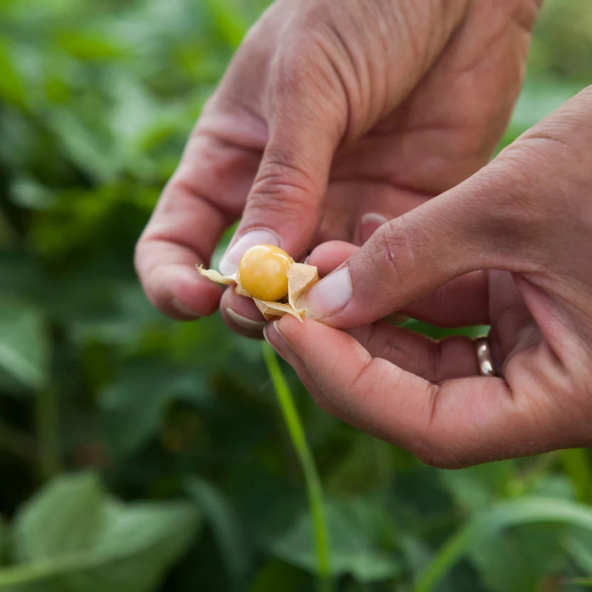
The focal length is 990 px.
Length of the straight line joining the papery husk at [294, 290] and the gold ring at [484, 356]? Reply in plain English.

A string stretched from the papery husk at [294, 290] to the gold ring at [484, 356] would measure 0.059 meters.

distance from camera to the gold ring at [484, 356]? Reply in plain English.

Looking through the camera, the gold ring at [484, 356] is about 0.277 meters away.

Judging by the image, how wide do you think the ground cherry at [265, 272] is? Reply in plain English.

Measured across, the ground cherry at [265, 272] comes to 0.014 meters.

